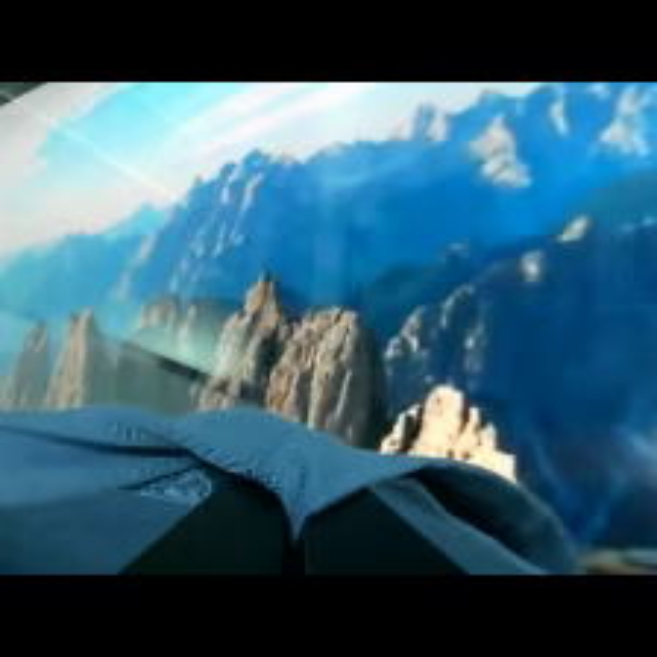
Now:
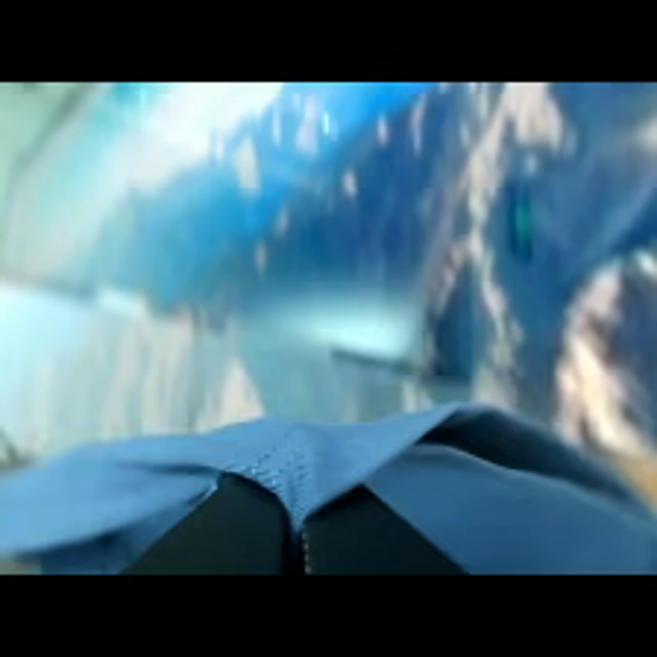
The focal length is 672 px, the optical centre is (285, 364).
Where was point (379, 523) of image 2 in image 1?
on the gripper
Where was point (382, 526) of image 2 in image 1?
on the gripper
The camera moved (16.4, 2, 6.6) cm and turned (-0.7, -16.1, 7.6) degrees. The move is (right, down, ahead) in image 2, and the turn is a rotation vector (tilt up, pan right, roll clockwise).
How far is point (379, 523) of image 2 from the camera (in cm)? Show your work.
Same point in image 1: it moves with the camera, so can't triangulate
Depth ~ 14.0 cm
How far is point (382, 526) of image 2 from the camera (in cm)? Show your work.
Same point in image 1: it moves with the camera, so can't triangulate
Depth ~ 13.9 cm
